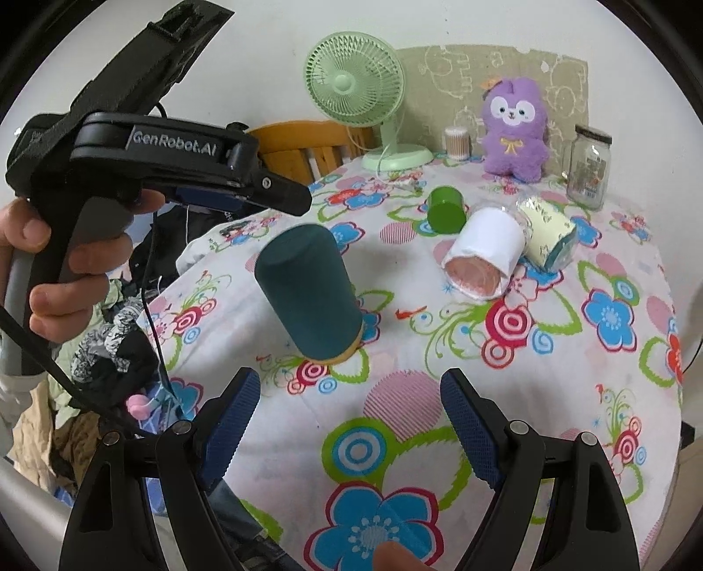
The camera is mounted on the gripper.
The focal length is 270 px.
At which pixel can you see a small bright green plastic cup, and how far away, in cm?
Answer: (446, 210), 31 centimetres
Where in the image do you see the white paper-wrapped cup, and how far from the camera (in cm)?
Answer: (483, 253), 21 centimetres
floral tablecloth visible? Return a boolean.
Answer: True
